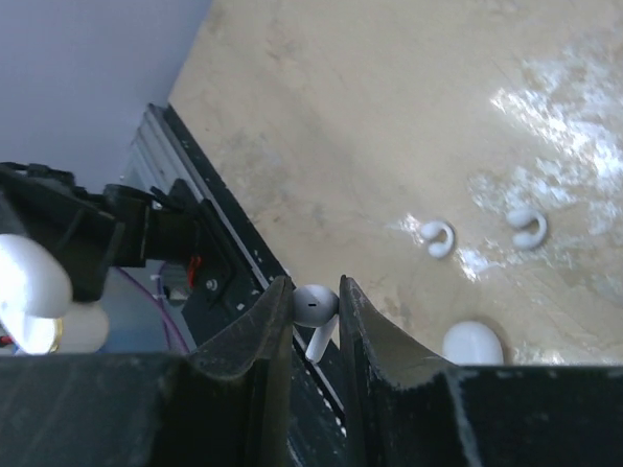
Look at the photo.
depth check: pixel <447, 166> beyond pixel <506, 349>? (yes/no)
Yes.
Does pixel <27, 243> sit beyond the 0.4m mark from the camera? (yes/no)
No.
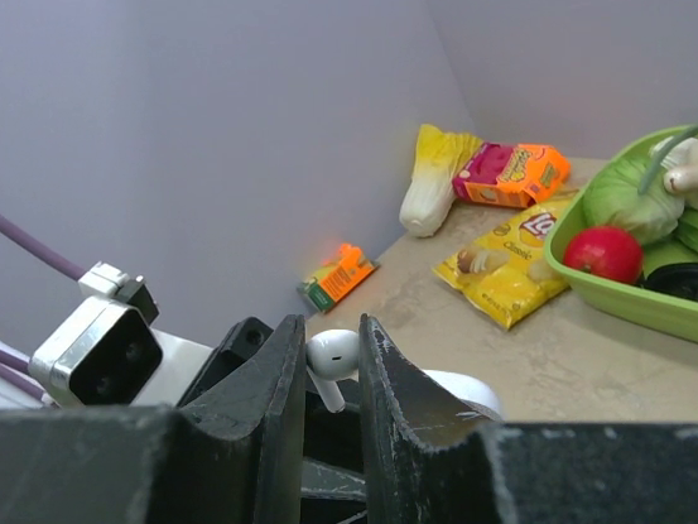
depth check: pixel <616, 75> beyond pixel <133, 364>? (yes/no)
Yes.
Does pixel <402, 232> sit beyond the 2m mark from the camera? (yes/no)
No.
